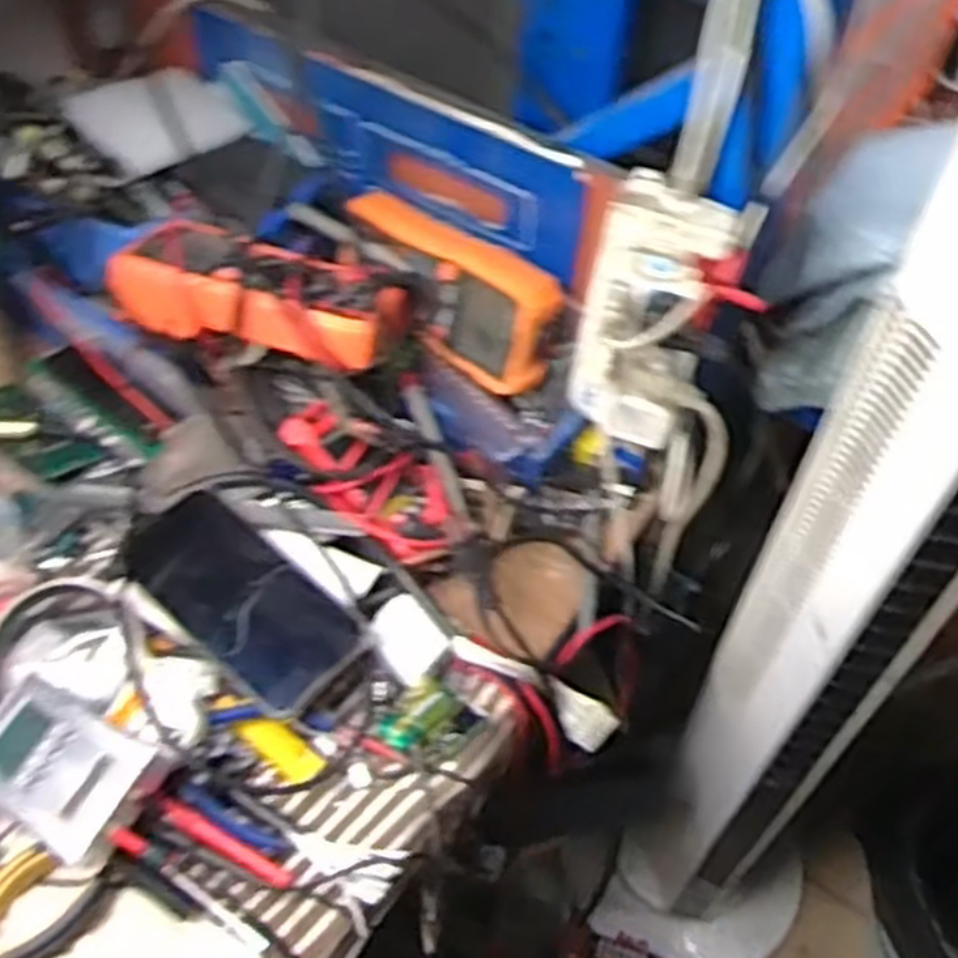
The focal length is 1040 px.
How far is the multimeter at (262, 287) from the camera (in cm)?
70.1
